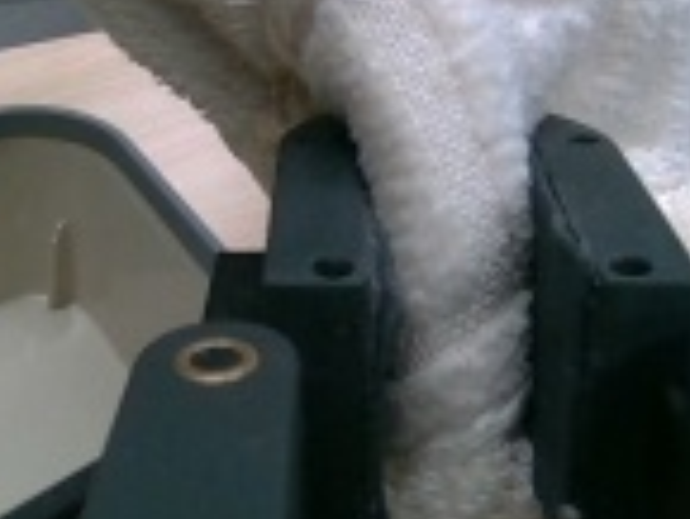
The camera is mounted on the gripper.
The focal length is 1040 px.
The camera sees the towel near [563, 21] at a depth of 11 cm.
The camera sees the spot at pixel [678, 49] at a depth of 12 cm.
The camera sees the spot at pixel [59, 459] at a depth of 37 cm.
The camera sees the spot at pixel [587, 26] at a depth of 11 cm.
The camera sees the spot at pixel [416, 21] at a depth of 9 cm.
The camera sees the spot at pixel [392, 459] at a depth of 9 cm.
